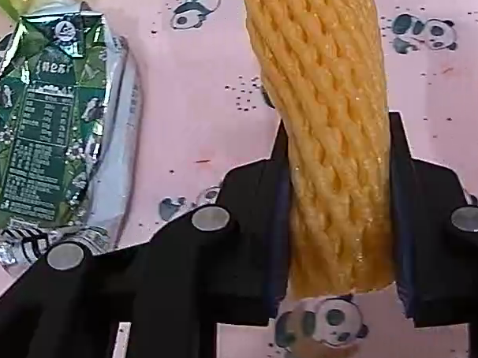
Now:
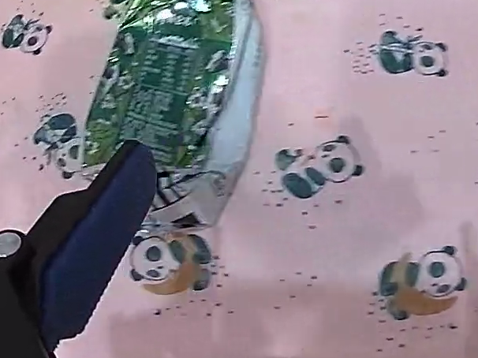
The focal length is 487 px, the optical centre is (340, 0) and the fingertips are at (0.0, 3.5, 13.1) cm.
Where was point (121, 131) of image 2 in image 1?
[4, 189]
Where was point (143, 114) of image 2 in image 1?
[24, 170]
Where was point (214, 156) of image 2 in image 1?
[96, 211]
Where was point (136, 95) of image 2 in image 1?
[17, 150]
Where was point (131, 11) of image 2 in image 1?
[8, 61]
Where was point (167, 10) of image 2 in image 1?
[41, 58]
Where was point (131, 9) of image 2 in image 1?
[8, 59]
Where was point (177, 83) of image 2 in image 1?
[55, 135]
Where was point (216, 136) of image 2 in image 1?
[97, 189]
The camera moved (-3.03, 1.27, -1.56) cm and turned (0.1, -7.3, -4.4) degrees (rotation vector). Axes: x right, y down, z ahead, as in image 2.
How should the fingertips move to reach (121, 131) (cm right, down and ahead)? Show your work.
Same point in image 1: (4, 189)
Lens distortion: too large to triangulate
Estimated depth ≈ 18.7 cm
Right of the camera ≈ -9.3 cm
Down from the camera ≈ 5.6 cm
From the fingertips = (right, down, depth) − fingertips = (-9.3, 5.6, 18.7) − (0.0, 3.5, 13.1) = (-9.3, 2.1, 5.6) cm
Would closing now pinch that exact spot? no
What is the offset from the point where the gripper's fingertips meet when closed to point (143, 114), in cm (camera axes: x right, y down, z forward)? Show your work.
Same point in image 1: (24, 170)
Lens distortion: too large to triangulate
Estimated depth ≈ 19.7 cm
Right of the camera ≈ -8.7 cm
Down from the camera ≈ 5.0 cm
From the fingertips = (right, down, depth) − fingertips = (-8.7, 5.0, 19.7) − (0.0, 3.5, 13.1) = (-8.7, 1.5, 6.6) cm
Would closing now pinch that exact spot? no
